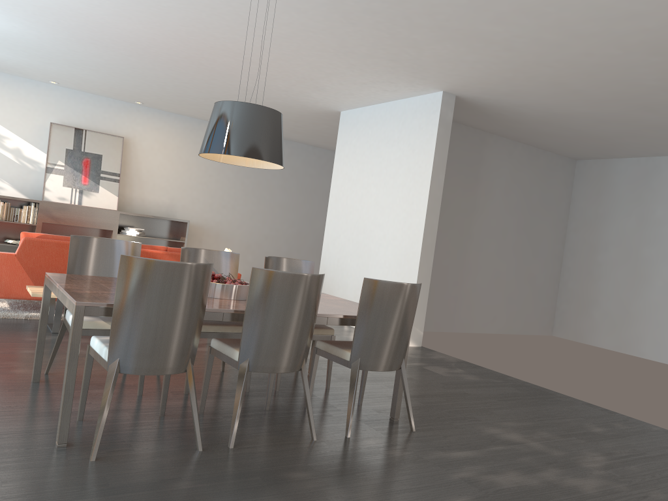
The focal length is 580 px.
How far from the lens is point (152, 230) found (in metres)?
10.8

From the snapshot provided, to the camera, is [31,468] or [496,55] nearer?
[31,468]

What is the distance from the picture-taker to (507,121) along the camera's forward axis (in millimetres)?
8136

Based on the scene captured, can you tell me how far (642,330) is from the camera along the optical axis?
8.98 m

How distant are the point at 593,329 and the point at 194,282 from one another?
8.51 m

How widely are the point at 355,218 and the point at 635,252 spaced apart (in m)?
4.61

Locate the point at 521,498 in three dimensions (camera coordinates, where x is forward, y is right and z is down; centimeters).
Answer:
(294, 95, 128)

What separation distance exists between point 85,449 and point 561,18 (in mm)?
4461

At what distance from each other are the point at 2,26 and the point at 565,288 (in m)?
9.28

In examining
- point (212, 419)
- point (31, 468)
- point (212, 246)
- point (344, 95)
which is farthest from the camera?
point (212, 246)

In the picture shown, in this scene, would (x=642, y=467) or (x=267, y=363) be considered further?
(x=642, y=467)

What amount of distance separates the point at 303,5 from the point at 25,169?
22.5 ft

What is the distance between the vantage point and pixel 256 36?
19.6 feet

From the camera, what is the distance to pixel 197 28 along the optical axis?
5974 mm

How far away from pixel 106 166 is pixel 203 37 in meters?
4.81

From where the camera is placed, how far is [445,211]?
8647mm

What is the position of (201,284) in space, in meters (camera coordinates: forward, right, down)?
(2.94, -0.67, 0.20)

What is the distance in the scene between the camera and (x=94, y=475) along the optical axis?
256 centimetres

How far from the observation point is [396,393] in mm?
3953

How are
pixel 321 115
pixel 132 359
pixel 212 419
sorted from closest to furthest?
pixel 132 359, pixel 212 419, pixel 321 115

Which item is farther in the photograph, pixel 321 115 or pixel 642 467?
pixel 321 115

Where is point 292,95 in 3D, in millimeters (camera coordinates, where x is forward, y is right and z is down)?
(8314, -595, -2154)

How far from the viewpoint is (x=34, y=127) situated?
976 cm
